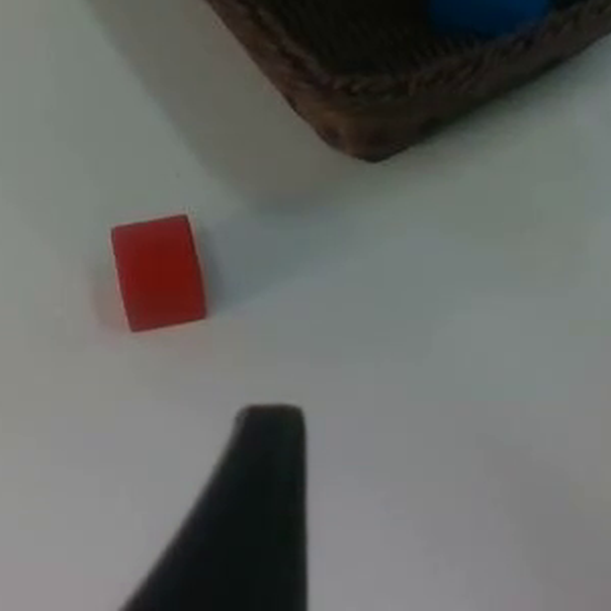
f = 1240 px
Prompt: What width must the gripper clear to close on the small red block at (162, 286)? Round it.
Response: roughly 3 centimetres

